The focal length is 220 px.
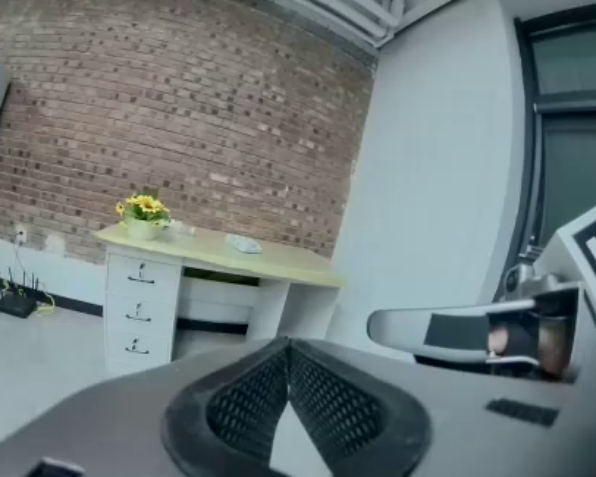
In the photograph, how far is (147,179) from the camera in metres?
1.19

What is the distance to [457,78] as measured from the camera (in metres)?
1.04

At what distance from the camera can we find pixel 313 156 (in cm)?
159.5

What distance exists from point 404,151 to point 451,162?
0.36 metres

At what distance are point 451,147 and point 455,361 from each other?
4.523 feet

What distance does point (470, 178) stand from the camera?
0.98 metres

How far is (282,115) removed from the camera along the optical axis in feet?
4.72

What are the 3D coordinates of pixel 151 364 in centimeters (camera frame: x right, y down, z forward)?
(-71.8, 64.1, 90.0)

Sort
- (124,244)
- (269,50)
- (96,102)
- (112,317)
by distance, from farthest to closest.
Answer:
(269,50) → (96,102) → (112,317) → (124,244)

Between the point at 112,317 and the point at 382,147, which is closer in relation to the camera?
the point at 112,317

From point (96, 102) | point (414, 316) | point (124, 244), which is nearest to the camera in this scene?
point (414, 316)

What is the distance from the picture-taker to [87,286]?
1096 mm

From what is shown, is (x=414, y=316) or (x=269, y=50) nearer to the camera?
(x=414, y=316)

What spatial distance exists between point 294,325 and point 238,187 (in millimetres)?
1009

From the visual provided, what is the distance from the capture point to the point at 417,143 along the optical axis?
128.4 cm

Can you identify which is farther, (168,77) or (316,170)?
(316,170)

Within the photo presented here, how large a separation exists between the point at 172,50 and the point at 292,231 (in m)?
1.53

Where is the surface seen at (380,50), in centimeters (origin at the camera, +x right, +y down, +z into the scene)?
(80.0, -174.1, 163.2)

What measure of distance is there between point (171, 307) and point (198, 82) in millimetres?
1359

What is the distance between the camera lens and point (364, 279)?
150.8cm

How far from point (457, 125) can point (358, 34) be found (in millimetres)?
1119

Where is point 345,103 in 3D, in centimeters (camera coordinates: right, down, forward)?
(39.8, -109.0, 161.4)

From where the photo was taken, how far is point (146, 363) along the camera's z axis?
88.7 centimetres
